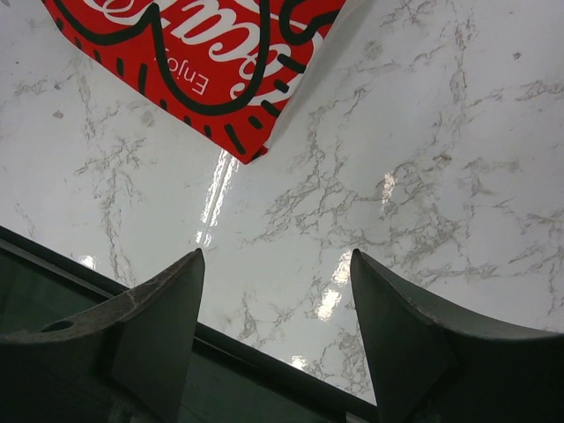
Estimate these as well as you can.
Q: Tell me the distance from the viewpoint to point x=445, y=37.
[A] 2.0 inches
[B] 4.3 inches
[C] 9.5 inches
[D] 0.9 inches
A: C
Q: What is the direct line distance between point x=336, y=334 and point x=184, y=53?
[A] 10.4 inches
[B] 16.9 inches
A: A
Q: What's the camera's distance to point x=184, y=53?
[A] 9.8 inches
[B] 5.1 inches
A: A
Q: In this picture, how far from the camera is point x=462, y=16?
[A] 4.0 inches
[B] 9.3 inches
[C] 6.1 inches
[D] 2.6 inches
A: B
